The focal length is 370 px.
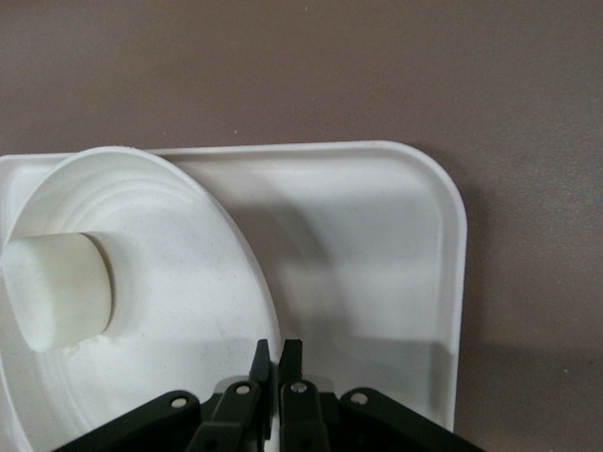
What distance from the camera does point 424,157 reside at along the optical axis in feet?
0.462

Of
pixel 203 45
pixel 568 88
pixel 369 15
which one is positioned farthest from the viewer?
pixel 203 45

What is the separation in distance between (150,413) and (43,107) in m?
0.230

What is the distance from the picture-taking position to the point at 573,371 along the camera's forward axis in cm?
13.3

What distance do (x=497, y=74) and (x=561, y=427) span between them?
0.442 ft

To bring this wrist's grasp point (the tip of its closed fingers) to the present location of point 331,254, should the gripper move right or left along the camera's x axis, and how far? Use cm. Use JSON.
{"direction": "right", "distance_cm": 2.3}

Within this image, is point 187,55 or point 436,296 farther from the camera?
point 187,55

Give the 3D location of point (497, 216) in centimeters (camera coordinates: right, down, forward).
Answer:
(7.5, -0.4, 14.0)

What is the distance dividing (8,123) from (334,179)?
24.8 centimetres

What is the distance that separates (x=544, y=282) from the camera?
13.5 cm

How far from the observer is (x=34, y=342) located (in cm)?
18.6

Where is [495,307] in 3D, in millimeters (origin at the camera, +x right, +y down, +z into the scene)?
(75, 31, 142)

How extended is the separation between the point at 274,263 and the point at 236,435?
9.0cm

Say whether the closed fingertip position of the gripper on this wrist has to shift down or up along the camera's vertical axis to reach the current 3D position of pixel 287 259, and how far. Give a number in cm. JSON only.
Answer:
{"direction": "up", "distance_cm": 4.5}

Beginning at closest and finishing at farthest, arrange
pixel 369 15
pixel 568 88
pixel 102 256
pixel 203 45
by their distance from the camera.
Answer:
1. pixel 568 88
2. pixel 369 15
3. pixel 203 45
4. pixel 102 256

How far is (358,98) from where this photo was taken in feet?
0.521

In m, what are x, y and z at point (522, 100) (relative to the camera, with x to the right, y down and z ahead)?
(0.082, -0.048, 0.135)

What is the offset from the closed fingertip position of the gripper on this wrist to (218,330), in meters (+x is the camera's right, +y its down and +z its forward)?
(-0.032, -0.007, 0.020)

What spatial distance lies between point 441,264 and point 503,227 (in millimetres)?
27

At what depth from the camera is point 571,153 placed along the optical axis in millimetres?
130

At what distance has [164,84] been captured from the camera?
0.199m

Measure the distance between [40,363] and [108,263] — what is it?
90 millimetres

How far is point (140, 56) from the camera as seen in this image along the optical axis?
0.205 metres

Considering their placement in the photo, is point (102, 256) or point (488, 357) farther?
point (102, 256)

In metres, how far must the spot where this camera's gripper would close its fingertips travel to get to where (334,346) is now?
0.026

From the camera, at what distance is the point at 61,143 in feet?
0.769

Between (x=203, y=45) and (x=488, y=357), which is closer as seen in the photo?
(x=488, y=357)
